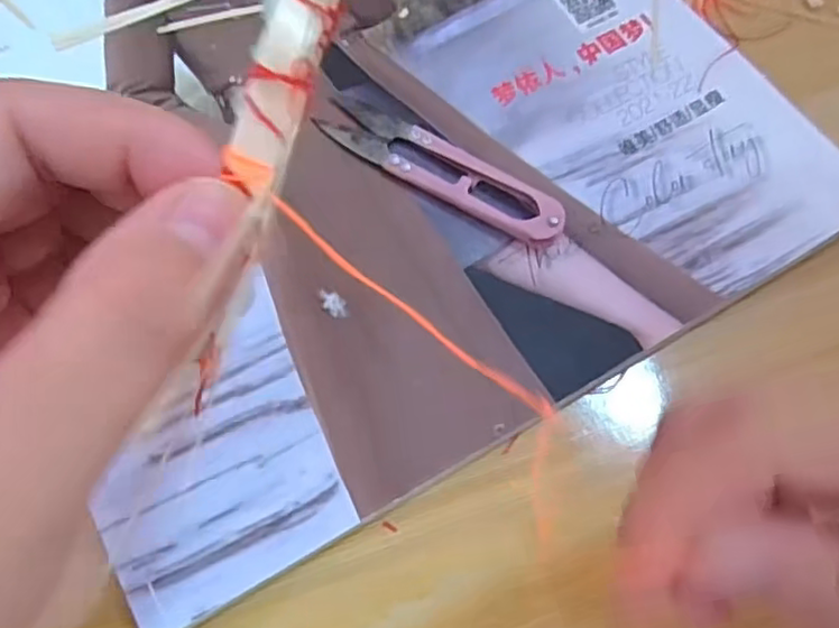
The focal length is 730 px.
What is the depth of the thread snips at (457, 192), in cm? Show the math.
Opposite edges: (329, 99), (564, 225)
Real size ~ 9.8 cm
Apparent size = sqrt((564 - 329)**2 + (225 - 99)**2) = 267 px
Distance = focal length * real size / apparent size = 730 * 9.8 / 267 = 26.8 cm
